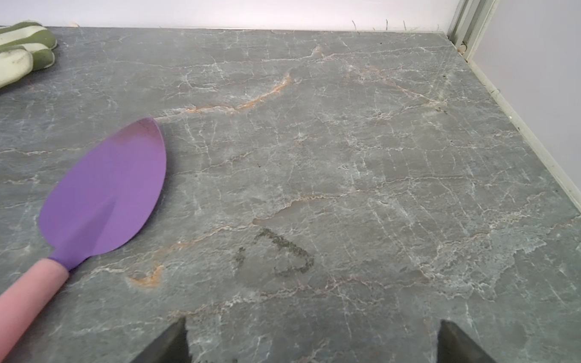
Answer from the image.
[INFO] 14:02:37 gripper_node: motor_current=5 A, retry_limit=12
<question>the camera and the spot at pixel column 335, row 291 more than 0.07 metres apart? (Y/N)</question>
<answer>Y</answer>
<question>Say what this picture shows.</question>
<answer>The picture shows a purple trowel with a pink handle on a grey marbled surface, with a green striped item partly in view in the corner.</answer>
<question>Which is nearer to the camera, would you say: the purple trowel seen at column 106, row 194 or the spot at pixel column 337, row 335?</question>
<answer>The spot at pixel column 337, row 335</answer>
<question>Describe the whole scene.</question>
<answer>A purple trowel with a pink handle lies on the left side of a grey, stone-patterned surface with pale and rust-coloured veins. A green and pale striped item is partly visible in the top left corner, and plain light-coloured walls or panels border the surface at the back and right. Two dark, blurry gripper tips show at the bottom edge.</answer>
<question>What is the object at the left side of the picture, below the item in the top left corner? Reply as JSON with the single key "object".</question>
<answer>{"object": "trowel"}</answer>
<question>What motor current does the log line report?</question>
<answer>The log line reports a motor current of 5 A.</answer>
